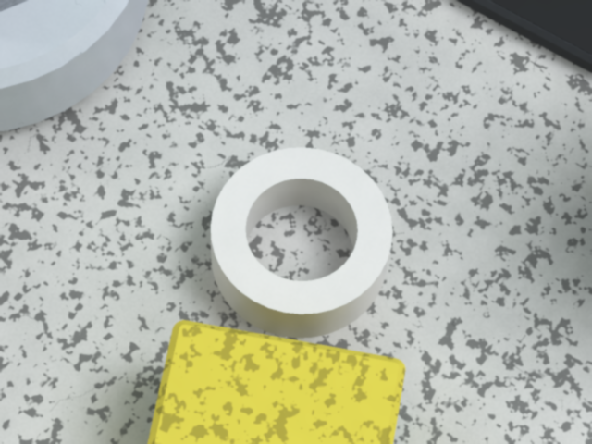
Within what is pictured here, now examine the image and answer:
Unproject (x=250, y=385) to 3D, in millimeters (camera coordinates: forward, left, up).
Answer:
(581, 12, -43)

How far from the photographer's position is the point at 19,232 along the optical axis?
640 mm

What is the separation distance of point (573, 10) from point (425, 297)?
103 mm

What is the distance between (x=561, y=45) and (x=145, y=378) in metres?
0.162

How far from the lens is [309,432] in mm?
577

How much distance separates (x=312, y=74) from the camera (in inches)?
26.17

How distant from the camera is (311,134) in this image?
65.6 centimetres

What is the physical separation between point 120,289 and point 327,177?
6.8 cm

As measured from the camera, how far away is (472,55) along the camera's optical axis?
2.195 ft

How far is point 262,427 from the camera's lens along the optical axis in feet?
1.892

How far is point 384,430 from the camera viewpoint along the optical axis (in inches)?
22.73

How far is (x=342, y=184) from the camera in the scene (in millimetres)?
629

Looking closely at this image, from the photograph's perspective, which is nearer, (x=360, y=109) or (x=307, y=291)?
(x=307, y=291)

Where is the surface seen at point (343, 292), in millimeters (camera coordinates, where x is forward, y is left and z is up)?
(615, -13, -20)

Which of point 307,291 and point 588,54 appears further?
point 588,54

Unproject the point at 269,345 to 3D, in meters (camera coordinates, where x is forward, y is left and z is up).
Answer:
(0.586, 0.007, -0.033)

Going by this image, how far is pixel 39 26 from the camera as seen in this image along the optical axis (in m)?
0.629

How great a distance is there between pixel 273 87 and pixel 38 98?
2.86 inches

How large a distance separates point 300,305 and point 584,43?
0.413 feet
